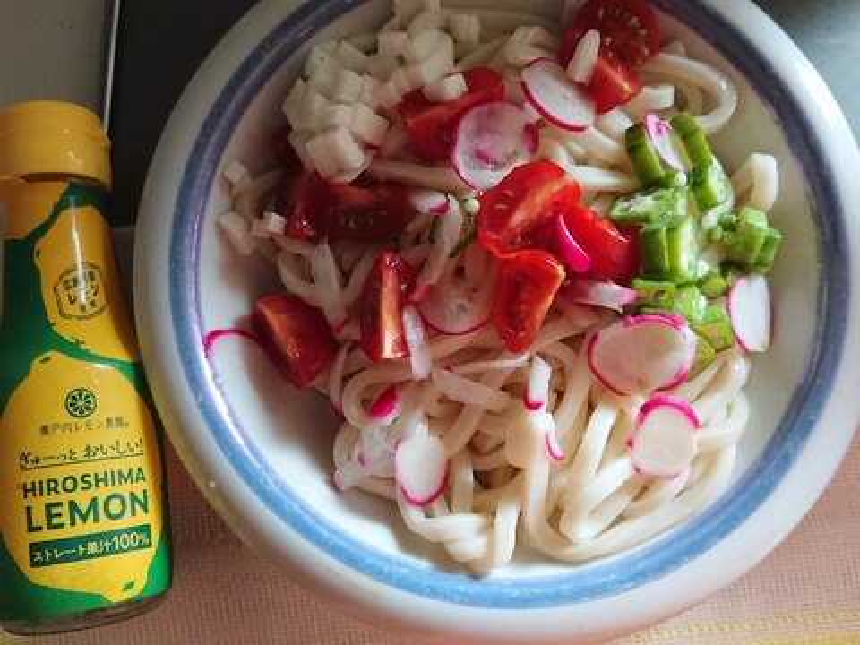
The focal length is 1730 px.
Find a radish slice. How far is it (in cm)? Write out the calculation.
Location: (642, 353)
Edges: (588, 364), (694, 344)
Apparent size = √((694 − 588)² + (364 − 344)²) = 108 px
Real size ≈ 2.8 cm
Distance from the camera = focal length × real size / apparent size = 1730 × 2.8 / 108 = 44.9 cm
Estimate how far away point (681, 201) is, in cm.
46.0
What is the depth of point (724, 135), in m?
0.478
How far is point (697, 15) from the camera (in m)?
0.462
